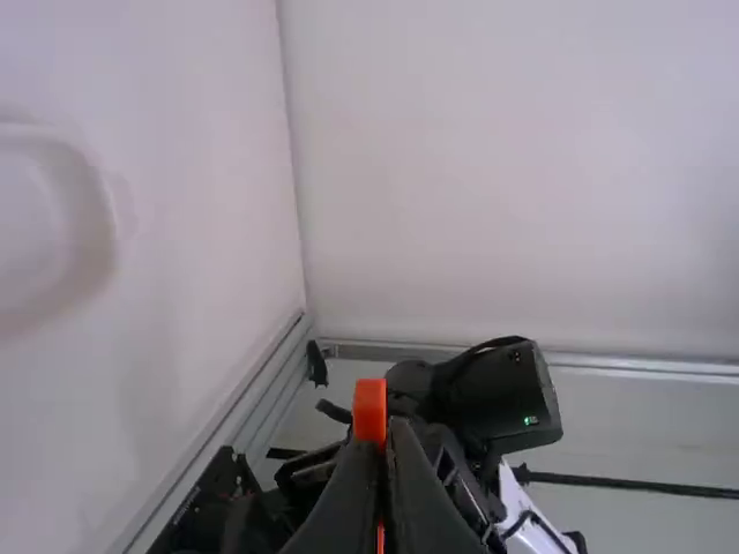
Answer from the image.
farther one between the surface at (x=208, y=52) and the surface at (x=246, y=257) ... The surface at (x=246, y=257).
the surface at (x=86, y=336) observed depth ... 0.41 meters.
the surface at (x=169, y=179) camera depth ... 0.53 meters.
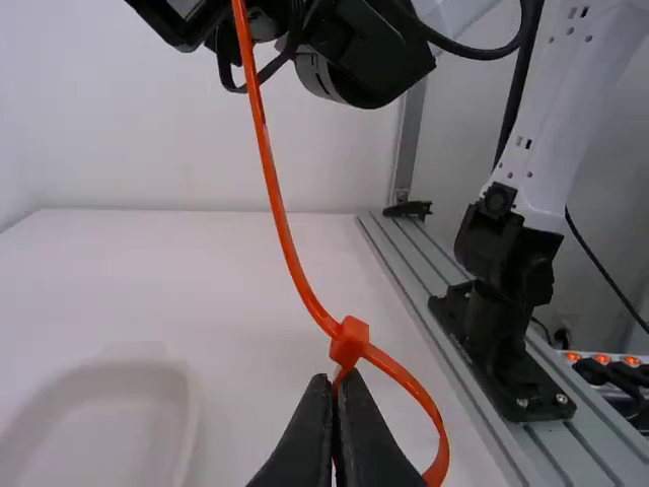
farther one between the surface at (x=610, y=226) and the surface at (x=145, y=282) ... The surface at (x=610, y=226).
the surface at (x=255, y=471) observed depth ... 0.32 meters.
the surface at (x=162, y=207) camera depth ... 0.88 meters.
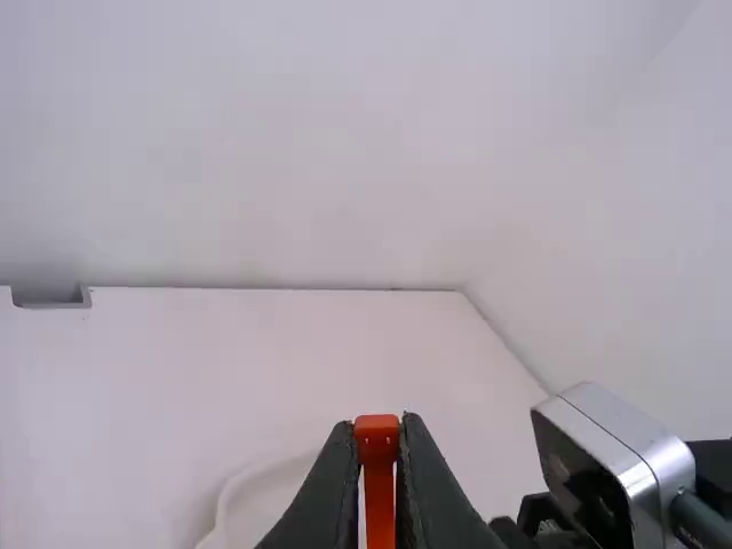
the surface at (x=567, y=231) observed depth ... 0.90 meters.
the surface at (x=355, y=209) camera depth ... 0.66 meters.
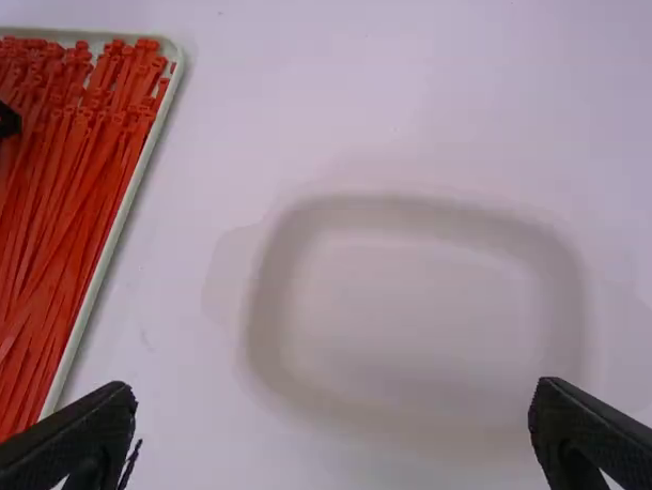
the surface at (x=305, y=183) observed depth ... 0.30 meters.
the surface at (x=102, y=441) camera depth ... 0.08 meters.
